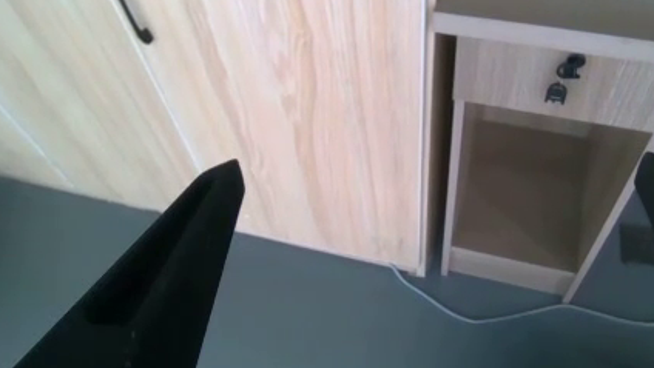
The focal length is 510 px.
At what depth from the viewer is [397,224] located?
0.988 metres

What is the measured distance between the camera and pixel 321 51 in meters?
0.706

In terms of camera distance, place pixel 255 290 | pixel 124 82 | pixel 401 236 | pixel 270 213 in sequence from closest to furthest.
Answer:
pixel 124 82
pixel 401 236
pixel 270 213
pixel 255 290

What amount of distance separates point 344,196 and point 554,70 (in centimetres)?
47.0

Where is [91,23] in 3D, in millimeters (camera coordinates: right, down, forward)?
(-355, -243, 827)

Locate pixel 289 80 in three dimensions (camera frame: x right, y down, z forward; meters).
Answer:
(-0.054, -0.152, 0.772)

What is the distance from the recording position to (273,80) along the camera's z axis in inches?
30.85

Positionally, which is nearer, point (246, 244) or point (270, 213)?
point (270, 213)

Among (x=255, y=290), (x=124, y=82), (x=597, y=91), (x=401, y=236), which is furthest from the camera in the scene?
(x=255, y=290)

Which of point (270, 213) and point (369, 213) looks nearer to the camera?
point (369, 213)

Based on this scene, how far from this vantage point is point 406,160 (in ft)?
2.711

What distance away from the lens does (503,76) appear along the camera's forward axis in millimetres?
645

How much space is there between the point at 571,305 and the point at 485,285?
0.197m

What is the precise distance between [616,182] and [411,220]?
36.9cm

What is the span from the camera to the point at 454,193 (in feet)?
2.951

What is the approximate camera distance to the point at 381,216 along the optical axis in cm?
97.9

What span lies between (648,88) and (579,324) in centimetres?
65.9

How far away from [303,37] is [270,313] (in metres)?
0.704

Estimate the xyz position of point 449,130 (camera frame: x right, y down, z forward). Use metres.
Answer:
(0.214, -0.092, 0.870)

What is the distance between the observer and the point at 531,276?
1063 millimetres

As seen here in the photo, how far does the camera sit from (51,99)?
1056mm

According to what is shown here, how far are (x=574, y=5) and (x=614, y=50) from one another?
3.02 inches

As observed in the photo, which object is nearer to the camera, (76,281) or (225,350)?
(225,350)
